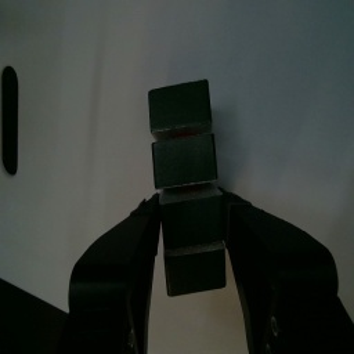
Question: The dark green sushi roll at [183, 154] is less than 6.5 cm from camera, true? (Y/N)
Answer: N

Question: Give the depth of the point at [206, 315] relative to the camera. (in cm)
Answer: That's 18.9 cm.

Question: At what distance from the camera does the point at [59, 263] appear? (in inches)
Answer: Looks like 8.8 in.

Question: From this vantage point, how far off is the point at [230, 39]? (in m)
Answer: The depth is 0.156 m.

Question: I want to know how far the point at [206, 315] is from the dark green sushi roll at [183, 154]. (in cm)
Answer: roughly 12.9 cm

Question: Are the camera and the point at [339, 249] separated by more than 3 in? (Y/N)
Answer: Y

